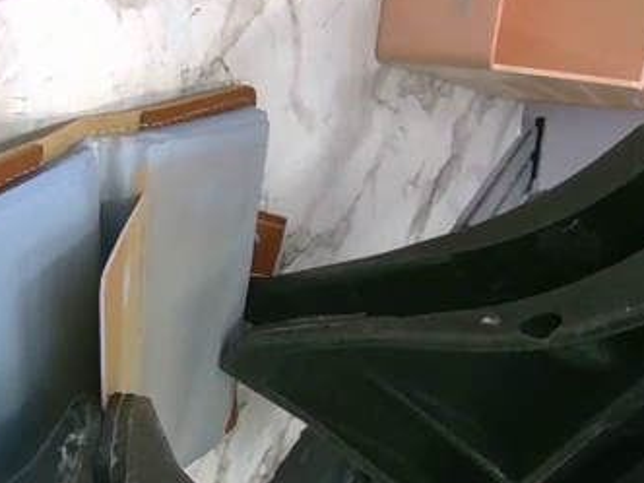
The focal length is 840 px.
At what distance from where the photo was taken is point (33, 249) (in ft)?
0.418

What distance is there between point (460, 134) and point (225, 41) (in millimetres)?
301

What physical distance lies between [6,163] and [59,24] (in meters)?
0.039

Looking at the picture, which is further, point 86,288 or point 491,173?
point 491,173

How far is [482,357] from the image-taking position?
8.54 inches

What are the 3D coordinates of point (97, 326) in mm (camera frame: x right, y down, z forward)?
(-42, 16, 152)

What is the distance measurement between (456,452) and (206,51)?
4.82 inches

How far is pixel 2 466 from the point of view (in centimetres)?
12.0

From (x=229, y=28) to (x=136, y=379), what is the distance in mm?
97

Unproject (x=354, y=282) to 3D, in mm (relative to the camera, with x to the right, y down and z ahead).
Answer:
(8, 12, 247)

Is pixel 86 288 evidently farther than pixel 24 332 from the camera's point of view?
Yes

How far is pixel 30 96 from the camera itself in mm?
150

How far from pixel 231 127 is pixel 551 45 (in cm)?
20.4

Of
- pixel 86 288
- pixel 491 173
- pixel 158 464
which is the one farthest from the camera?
pixel 491 173

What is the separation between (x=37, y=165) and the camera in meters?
0.139

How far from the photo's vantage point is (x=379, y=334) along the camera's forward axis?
0.218m

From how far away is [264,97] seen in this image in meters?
0.249

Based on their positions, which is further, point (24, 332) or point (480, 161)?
point (480, 161)

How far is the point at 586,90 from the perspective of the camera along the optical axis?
39.7 cm

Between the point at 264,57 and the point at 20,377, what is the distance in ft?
0.472

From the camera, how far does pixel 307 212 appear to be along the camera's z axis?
29.8cm

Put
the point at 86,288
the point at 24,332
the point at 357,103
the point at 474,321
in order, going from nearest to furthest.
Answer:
the point at 24,332, the point at 86,288, the point at 474,321, the point at 357,103

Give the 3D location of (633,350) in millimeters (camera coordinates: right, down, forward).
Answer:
(69, 25, 205)
